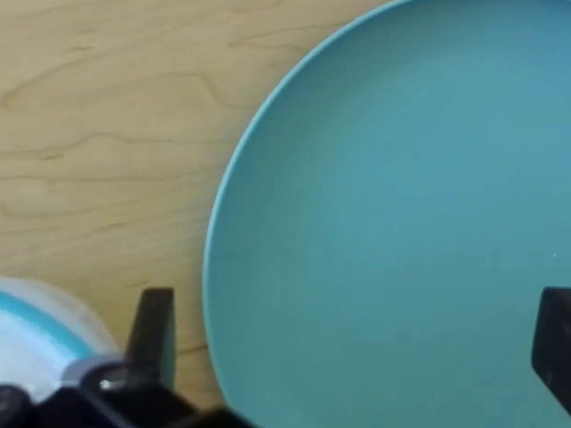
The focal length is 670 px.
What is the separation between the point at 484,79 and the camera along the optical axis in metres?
0.32

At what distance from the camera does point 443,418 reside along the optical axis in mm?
339

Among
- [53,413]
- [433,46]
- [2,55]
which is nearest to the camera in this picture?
[53,413]

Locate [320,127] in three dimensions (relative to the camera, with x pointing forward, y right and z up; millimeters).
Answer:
(303, 15, 39)

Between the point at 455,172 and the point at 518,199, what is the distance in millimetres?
37

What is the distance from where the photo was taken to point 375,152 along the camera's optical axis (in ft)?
1.03

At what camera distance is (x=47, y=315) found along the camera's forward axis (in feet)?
0.71

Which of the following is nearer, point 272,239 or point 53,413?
point 53,413

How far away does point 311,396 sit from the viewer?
1.039 feet

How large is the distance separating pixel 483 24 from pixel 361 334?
15.3cm

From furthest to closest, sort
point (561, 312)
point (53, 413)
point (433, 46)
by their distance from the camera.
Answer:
point (433, 46) > point (561, 312) > point (53, 413)

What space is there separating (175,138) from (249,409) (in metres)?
0.13

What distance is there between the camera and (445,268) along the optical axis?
13.03 inches

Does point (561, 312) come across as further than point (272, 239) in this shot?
No

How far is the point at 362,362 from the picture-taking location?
323 millimetres

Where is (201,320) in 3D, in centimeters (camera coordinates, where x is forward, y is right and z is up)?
(30.3, -3.9, -4.9)

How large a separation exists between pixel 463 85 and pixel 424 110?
0.02 meters

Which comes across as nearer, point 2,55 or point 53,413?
point 53,413

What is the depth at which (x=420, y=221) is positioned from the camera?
1.065 feet

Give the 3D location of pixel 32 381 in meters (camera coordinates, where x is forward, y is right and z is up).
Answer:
(0.219, -0.086, -0.057)

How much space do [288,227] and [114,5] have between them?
12.1 cm

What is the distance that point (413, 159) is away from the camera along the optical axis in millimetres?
320

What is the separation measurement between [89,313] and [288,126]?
117mm
